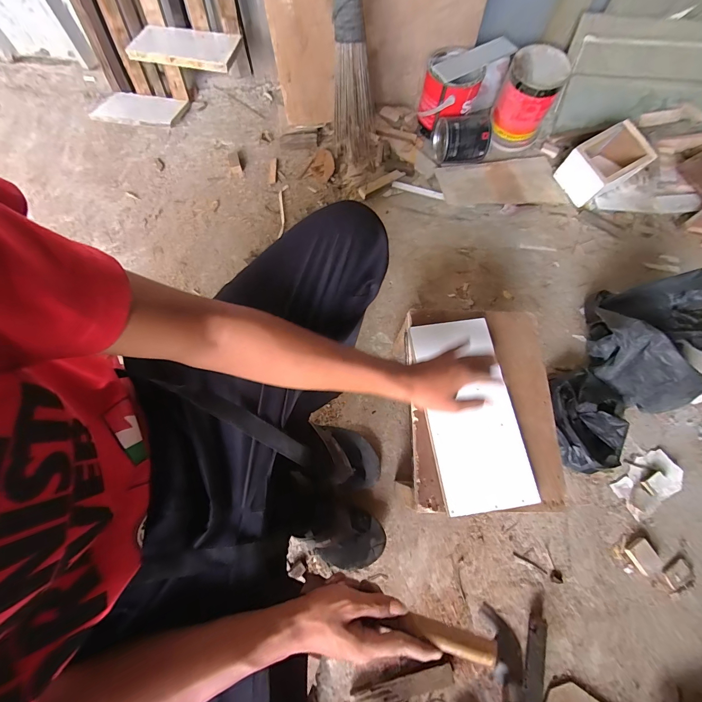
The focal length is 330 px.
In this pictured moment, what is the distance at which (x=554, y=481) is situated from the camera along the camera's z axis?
484 millimetres

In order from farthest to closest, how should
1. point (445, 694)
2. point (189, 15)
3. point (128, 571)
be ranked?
point (189, 15), point (445, 694), point (128, 571)

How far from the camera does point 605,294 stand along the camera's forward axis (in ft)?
2.597

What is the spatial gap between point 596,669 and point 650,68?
4.653 ft

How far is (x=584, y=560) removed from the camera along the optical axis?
0.648 metres

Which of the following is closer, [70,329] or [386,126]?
[70,329]

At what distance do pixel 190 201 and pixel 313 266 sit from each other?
29.46 inches

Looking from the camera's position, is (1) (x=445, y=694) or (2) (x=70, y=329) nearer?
(2) (x=70, y=329)

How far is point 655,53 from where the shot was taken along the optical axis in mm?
872

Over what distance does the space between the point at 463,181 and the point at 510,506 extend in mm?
828

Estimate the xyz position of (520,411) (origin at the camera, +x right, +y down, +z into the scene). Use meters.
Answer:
(0.271, 0.096, 0.524)

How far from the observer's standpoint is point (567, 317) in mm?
805

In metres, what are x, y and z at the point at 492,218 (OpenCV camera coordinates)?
(0.385, -0.361, 0.896)

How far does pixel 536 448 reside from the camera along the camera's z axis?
0.504 meters

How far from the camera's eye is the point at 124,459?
1.051ft

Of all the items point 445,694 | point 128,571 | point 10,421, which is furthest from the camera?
point 445,694

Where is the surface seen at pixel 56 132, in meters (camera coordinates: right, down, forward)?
(-0.917, -0.680, 1.022)

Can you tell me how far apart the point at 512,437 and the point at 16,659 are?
54.6 centimetres

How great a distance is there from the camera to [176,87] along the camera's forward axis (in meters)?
1.015

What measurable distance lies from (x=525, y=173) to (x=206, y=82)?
1.055 metres

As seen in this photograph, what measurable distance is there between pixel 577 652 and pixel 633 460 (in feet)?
1.261

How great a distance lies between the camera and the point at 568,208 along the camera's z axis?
0.912 metres

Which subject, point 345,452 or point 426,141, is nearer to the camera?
point 345,452
